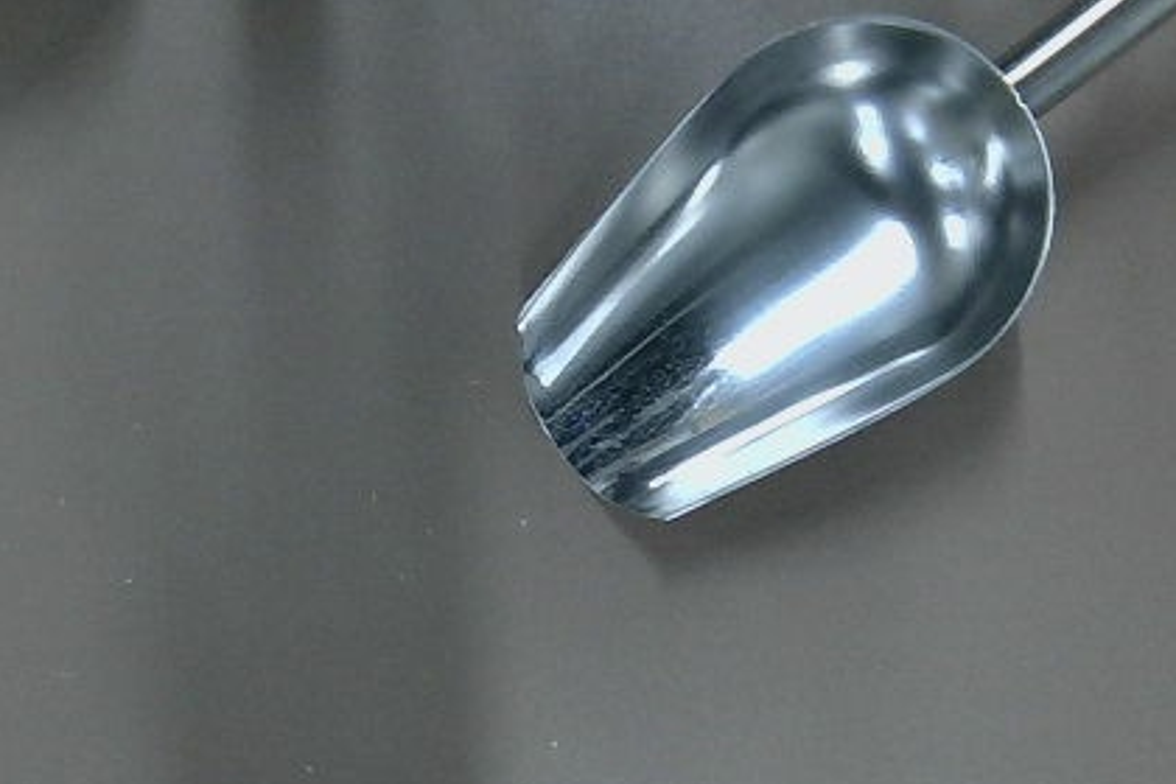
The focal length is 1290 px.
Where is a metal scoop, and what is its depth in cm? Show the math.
Location: (802, 259)
Endpoints: (817, 26), (1046, 255)
Apparent size = sqrt((1046 - 817)^2 + (255 - 26)^2) = 324 px
Actual size ≈ 8.4 cm
Depth = focal length * actual size / apparent size = 1290 * 8.4 / 324 = 33.4 cm
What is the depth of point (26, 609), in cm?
38.0
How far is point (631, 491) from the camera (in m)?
0.361
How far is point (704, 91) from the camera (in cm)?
37.6
